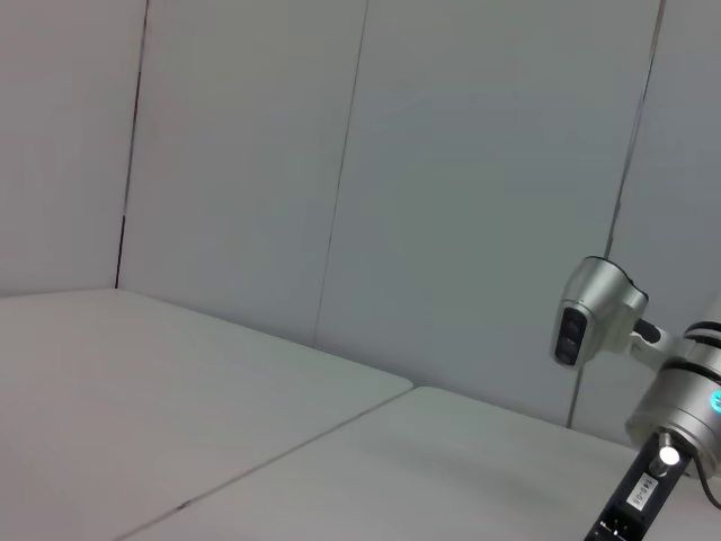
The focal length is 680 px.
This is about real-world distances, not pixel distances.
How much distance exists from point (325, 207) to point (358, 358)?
0.23m

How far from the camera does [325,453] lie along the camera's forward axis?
2.223 ft

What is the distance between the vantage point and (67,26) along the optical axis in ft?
3.37

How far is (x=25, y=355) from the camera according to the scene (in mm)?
805

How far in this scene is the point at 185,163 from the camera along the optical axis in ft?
3.71

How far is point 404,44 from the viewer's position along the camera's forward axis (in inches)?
37.90

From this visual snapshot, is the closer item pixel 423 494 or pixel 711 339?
pixel 711 339

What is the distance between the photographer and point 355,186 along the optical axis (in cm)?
101.3

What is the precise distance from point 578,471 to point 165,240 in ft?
2.45

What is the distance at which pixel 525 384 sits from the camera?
0.92 m

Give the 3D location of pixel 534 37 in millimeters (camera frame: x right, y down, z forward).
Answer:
(230, -302, 880)

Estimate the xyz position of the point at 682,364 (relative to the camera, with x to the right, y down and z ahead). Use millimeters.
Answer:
(245, 67, 518)

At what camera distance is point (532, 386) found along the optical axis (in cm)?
91.2

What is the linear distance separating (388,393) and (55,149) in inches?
24.66

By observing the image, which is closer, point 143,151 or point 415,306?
point 415,306

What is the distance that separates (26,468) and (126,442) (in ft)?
0.30

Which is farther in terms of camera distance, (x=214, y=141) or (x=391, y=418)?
(x=214, y=141)

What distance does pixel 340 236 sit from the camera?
1.03 meters

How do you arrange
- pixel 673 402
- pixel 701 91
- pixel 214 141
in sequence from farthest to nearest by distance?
pixel 214 141 > pixel 701 91 > pixel 673 402

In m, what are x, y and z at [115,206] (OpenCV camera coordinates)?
(-0.400, -0.115, 1.161)

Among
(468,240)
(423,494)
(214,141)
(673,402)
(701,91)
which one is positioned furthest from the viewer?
(214,141)

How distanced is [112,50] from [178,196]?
0.812 feet

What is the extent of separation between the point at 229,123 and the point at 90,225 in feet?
0.94
